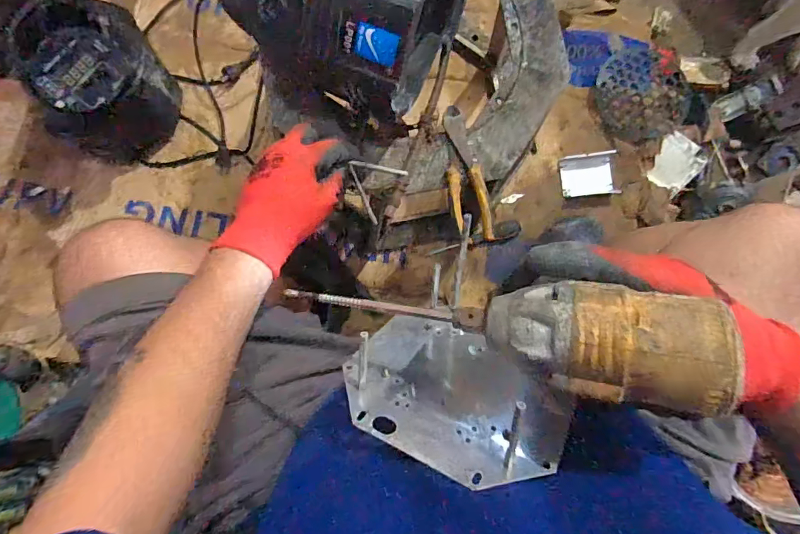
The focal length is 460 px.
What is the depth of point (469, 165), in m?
0.568
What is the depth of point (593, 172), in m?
0.920
